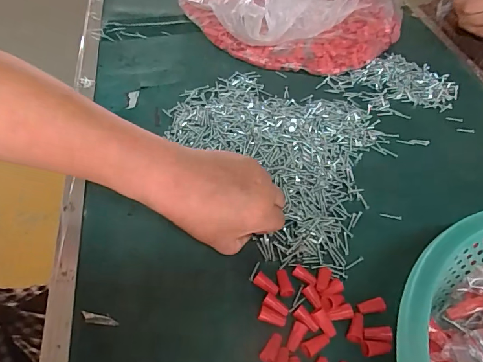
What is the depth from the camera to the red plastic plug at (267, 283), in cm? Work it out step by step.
Opposite edges: (255, 275), (276, 294)
True size across the line of sight ≈ 2.5 cm
Size in pixels = √((276 - 255)² + (294 - 275)²) = 28 px
Focal length ≈ 380 px
Depth = focal length · true size / size in pixels = 380 · 2.5 / 28 = 33.9 cm
